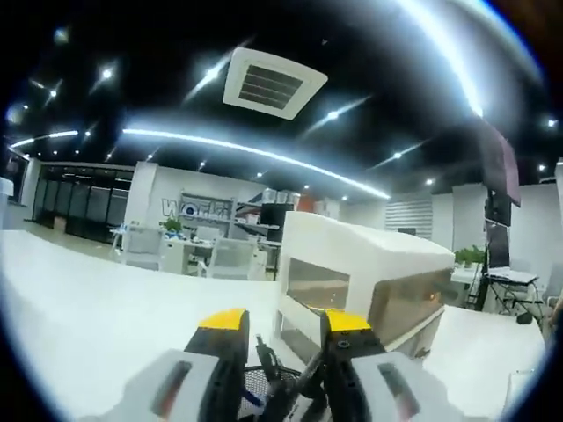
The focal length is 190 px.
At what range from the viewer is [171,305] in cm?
40.6

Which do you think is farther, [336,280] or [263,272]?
[263,272]

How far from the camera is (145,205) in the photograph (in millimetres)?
3753

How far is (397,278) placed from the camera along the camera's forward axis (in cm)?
11.8

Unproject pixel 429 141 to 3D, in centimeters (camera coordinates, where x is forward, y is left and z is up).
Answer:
(221.5, -246.2, 140.1)

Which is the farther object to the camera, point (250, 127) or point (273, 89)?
point (250, 127)

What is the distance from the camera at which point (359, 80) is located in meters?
1.583

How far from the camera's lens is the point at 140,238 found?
1.496 meters

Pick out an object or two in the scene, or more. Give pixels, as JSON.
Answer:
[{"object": "pen cup", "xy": [264, 390]}]

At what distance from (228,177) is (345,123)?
11.947 feet

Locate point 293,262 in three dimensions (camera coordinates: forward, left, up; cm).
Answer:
(19.2, -0.8, -4.1)

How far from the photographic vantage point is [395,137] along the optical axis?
8.143 feet

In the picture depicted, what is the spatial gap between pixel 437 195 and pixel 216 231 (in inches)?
211.08

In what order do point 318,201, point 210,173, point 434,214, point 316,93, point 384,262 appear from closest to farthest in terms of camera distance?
point 384,262 < point 316,93 < point 434,214 < point 210,173 < point 318,201

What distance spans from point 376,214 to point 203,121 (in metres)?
4.984

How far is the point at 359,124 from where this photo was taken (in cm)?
243.1

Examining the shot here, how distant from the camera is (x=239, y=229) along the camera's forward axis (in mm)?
4808

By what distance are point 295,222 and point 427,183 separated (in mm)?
4879
